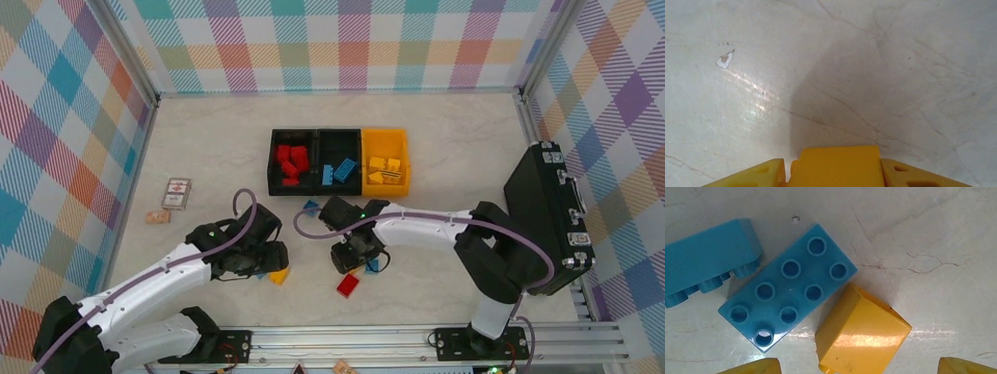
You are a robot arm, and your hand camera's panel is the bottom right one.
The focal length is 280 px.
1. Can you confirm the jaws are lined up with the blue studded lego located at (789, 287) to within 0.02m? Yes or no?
no
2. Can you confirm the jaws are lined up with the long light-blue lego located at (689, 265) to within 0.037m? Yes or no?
no
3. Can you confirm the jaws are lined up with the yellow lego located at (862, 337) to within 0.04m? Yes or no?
yes
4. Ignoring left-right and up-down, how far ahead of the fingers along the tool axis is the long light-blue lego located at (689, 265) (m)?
Looks like 0.035m.
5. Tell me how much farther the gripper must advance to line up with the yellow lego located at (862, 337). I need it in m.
0.039m ahead.
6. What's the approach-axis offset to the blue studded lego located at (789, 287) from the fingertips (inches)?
Roughly 1.9in ahead of the tips.
